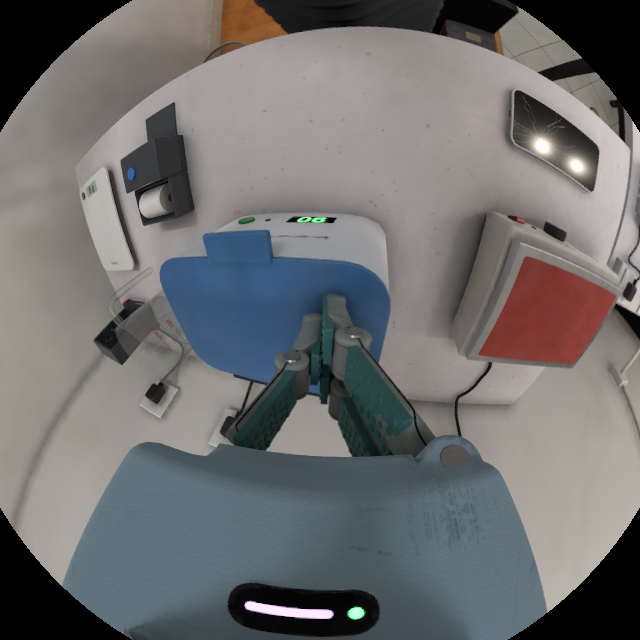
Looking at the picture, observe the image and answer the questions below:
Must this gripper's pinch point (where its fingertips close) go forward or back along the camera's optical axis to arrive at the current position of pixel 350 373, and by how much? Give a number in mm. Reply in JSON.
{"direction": "back", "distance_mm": 52}

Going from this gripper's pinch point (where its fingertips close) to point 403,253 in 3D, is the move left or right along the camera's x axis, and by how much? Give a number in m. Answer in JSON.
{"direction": "right", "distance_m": 0.091}

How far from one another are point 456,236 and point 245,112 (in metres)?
0.264

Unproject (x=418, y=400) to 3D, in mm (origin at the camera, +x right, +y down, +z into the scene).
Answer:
(196, 160, 396)

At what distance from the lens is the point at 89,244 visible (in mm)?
387

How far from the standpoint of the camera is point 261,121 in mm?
162

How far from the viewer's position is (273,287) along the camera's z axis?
14.2 cm

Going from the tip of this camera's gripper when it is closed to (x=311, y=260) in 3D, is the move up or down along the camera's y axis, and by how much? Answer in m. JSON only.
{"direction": "up", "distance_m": 0.044}

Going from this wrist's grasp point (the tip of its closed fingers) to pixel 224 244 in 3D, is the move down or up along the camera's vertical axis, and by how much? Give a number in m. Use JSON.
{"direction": "up", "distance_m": 0.058}

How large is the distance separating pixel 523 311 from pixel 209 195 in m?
0.375

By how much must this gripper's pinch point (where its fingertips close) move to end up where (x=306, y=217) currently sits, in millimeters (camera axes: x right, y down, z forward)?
(-15, -110, 71)

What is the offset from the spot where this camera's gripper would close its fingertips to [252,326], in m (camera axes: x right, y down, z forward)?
(-0.055, -0.005, 0.041)

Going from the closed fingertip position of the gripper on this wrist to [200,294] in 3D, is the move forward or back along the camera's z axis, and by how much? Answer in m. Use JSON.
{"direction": "forward", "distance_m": 0.033}

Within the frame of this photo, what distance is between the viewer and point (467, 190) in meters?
0.162

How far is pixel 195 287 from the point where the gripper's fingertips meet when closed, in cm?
11.2

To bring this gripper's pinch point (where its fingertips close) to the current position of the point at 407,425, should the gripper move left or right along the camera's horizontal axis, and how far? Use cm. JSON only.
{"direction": "right", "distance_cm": 2.0}

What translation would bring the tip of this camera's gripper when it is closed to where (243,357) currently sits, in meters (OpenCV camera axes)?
(-0.075, 0.025, 0.074)

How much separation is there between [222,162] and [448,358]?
0.413 metres

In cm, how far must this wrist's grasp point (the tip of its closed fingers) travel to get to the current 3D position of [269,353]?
7.6

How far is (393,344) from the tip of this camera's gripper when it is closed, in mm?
216
